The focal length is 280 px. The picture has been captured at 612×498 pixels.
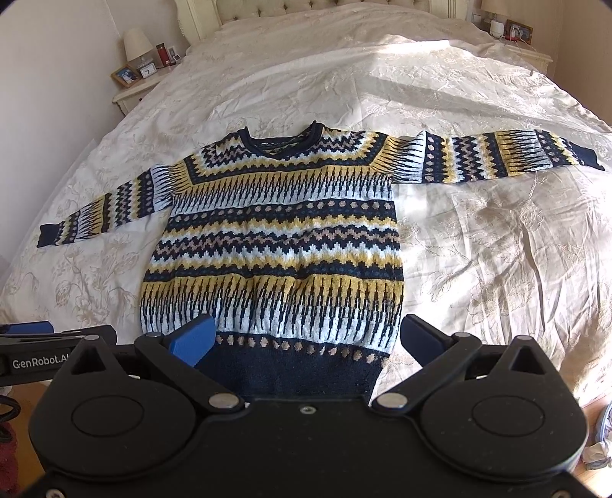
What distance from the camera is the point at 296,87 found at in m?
0.689

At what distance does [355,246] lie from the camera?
356 mm

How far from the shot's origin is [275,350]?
317 millimetres

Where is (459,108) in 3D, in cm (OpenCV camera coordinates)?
(32.8, -30.6, 50.1)

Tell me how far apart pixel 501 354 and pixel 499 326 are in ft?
0.883

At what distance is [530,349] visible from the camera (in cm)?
6.6

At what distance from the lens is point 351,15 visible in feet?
3.411

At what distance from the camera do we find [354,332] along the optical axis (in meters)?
0.312

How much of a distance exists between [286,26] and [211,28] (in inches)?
24.97

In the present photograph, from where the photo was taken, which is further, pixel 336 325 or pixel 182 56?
pixel 182 56

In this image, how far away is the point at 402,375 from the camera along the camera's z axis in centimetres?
29.8

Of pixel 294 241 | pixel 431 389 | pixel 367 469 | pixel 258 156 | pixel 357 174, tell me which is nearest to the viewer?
pixel 367 469

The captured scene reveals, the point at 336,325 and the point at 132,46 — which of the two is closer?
the point at 336,325

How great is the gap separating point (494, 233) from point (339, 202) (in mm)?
226

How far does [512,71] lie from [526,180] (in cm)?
72.5

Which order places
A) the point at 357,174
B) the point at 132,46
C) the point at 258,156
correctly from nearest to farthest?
the point at 357,174
the point at 258,156
the point at 132,46

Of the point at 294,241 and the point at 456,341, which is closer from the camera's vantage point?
the point at 456,341

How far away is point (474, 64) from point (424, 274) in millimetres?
884

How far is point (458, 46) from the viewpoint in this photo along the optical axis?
79.7 centimetres

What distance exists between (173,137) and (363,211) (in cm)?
51.3

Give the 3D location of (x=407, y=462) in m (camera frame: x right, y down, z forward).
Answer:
(0.018, 0.038, 0.038)

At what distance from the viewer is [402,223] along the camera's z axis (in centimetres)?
38.9

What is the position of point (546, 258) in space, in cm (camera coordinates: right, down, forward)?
(29.1, 1.1, 25.9)
